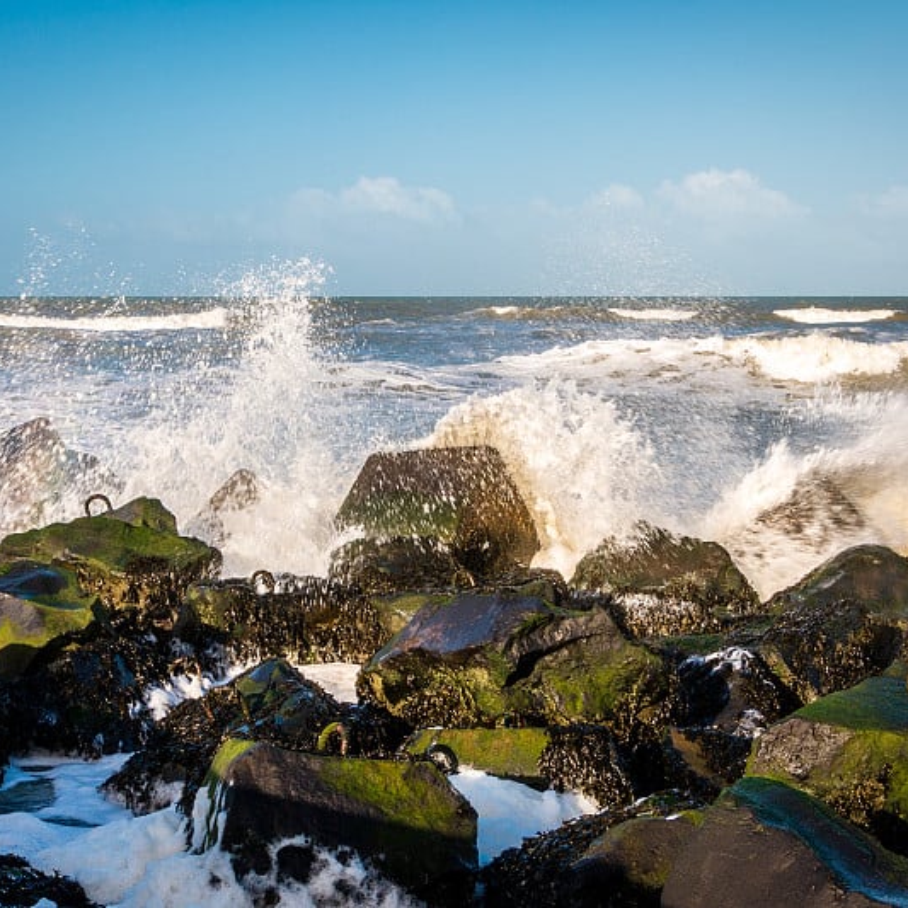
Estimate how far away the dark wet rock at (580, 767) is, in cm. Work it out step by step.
Edges: (538, 766), (627, 766)
True size ≈ 31.3 cm
Size in pixels = 627 - 538 = 89 px
Focal length ≈ 1040 px
Depth = focal length · true size / size in pixels = 1040 · 31.3 / 89 = 365.8 cm
